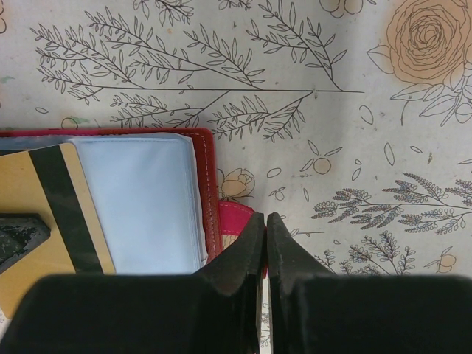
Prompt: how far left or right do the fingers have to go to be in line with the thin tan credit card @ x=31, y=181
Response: 11.4 cm to the left.

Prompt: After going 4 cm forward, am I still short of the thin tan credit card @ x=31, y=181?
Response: Nope.

